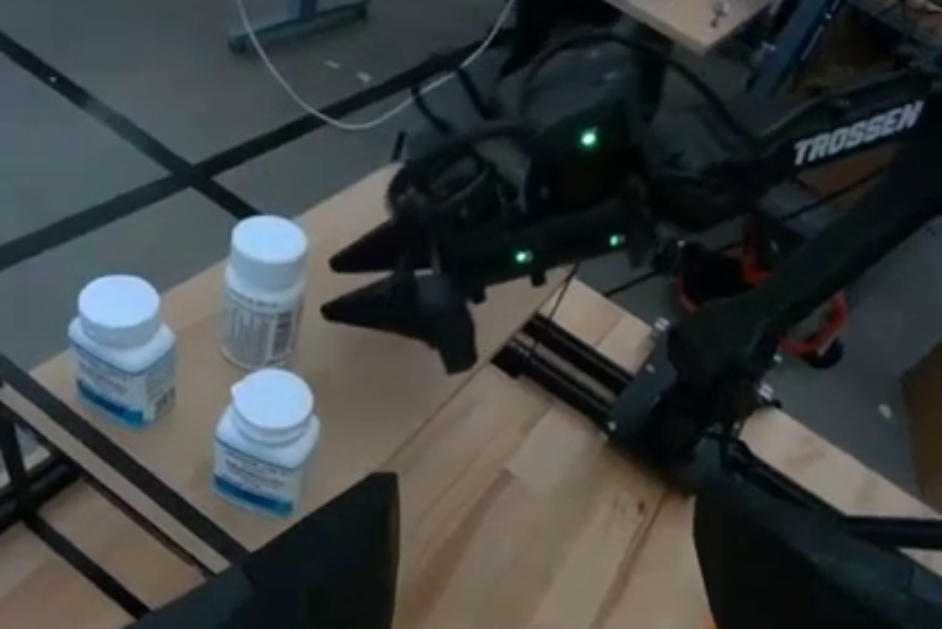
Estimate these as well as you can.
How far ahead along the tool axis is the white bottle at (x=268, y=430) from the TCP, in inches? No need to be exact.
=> approx. 9 inches
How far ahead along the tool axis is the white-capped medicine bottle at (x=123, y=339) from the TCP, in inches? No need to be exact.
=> approx. 11 inches
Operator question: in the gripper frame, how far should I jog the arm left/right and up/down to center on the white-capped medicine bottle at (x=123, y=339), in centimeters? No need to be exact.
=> 20 centimeters to the left, then 5 centimeters down
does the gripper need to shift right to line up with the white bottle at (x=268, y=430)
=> no
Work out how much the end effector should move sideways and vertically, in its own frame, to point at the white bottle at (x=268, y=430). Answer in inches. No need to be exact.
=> 5 inches to the left, then 4 inches down
